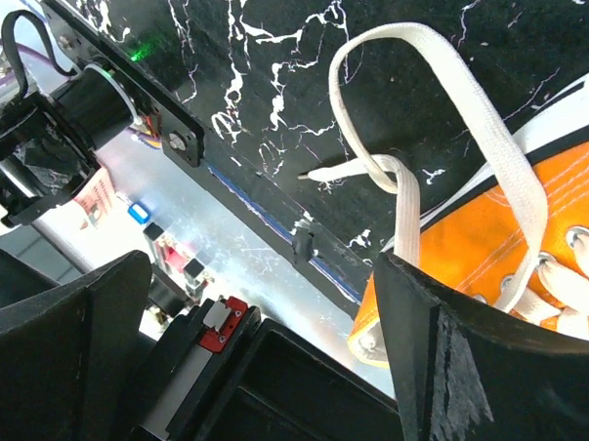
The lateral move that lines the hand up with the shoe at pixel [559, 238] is 9.6 centimeters to the right.
